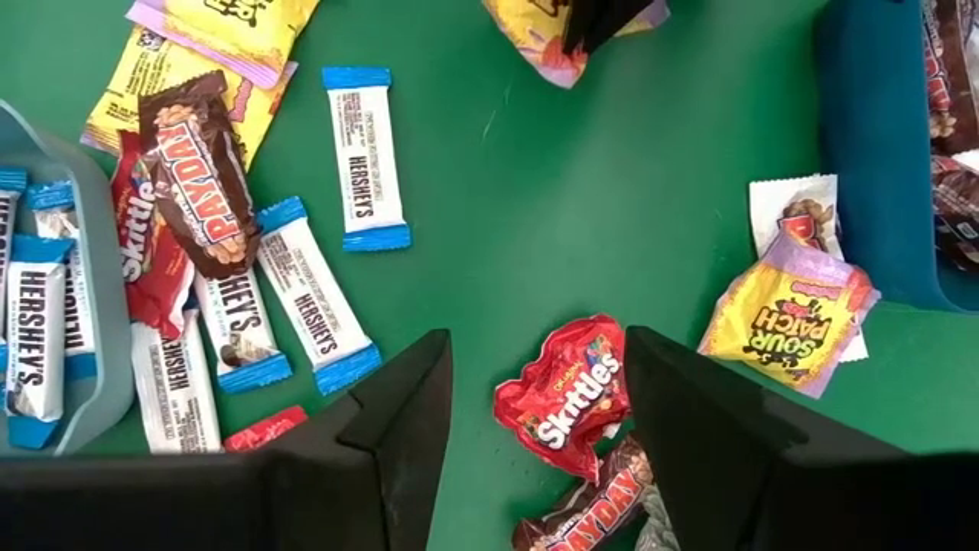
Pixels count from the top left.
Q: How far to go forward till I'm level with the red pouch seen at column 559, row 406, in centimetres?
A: 10.8 centimetres
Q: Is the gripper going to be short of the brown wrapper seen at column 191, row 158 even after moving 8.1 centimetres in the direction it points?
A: Yes
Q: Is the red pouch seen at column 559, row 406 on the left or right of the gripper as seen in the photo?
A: Right
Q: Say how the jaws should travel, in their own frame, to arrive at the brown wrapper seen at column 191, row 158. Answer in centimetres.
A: Left: 14.1 centimetres; up: 2.7 centimetres; forward: 12.6 centimetres
